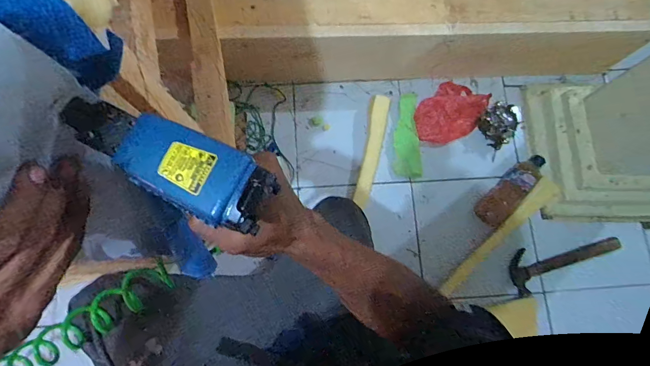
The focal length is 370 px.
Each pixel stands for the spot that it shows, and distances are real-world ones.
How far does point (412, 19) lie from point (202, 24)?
1.565ft

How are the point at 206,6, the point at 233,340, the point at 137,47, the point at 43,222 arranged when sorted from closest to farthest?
1. the point at 43,222
2. the point at 137,47
3. the point at 233,340
4. the point at 206,6

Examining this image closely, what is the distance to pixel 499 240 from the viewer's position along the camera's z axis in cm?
91.0

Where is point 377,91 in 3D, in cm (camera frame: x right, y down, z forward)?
(14.1, -24.8, 99.4)

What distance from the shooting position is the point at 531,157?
894 millimetres

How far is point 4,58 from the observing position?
0.533 ft

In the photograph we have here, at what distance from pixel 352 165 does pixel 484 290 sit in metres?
0.439

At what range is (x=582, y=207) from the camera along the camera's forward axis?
0.857m

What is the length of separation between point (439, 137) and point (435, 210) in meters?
0.189

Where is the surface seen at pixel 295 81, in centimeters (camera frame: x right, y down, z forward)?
(-8.1, -27.7, 100.5)

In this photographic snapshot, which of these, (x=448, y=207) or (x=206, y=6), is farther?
(x=448, y=207)

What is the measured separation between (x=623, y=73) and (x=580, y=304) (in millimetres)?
585

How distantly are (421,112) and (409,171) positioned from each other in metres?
0.160

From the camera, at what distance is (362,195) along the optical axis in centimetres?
92.6

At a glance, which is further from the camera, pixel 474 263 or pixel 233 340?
pixel 474 263

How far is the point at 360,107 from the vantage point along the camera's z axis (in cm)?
97.0

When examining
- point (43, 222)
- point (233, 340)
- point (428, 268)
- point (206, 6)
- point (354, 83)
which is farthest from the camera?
point (354, 83)

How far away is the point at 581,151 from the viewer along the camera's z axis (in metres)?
0.843

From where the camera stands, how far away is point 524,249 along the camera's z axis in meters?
0.879

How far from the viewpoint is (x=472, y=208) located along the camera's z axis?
924mm

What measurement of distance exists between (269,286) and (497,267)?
0.582 m

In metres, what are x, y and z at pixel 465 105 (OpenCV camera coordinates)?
(0.363, -0.200, 0.951)
